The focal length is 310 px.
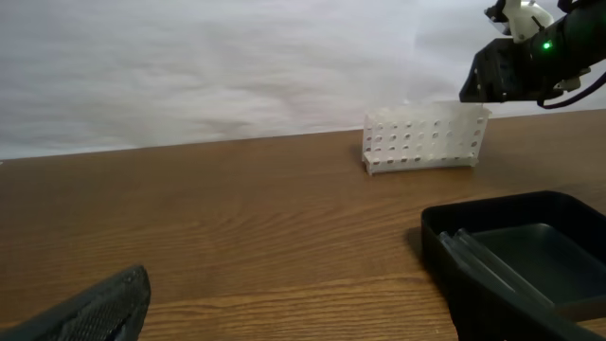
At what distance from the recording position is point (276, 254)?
13.82 inches

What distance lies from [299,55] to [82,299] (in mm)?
555

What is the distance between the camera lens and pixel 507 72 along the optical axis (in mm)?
347

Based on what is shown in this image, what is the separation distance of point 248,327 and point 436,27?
584 millimetres

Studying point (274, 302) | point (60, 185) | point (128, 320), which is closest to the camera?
point (128, 320)

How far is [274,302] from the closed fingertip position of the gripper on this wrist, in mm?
220

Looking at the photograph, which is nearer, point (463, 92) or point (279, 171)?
point (463, 92)

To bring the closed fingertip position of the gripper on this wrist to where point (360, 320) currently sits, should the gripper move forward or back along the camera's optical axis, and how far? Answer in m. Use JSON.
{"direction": "forward", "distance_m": 0.178}

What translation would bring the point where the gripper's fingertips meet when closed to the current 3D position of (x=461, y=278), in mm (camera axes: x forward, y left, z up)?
(-9, -47, 5)

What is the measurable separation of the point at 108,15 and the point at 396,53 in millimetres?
512

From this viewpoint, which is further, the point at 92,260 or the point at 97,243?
the point at 97,243

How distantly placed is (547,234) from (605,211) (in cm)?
10.4

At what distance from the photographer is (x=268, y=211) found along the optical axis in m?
0.421

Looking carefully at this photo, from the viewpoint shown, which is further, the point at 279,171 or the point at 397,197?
the point at 279,171

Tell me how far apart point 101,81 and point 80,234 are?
30.4 cm

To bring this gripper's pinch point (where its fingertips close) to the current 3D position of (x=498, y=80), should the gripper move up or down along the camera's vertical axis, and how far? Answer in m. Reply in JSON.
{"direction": "up", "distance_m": 0.140}

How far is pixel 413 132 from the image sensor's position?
1.522ft

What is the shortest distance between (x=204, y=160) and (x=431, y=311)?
0.432 metres

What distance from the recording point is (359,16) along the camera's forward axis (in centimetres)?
54.5

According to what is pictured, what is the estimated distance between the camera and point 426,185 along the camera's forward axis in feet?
1.497

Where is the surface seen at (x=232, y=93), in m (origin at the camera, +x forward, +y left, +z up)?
(0.590, 0.123, 0.150)

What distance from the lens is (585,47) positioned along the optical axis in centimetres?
29.0

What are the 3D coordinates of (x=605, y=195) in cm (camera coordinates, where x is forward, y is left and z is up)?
(41.2, -41.8, -3.3)

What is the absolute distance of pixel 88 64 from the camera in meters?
0.545

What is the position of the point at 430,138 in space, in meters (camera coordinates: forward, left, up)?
(0.472, -0.207, 0.051)

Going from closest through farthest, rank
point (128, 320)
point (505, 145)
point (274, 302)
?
point (128, 320), point (274, 302), point (505, 145)

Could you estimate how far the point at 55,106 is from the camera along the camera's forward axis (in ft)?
1.885
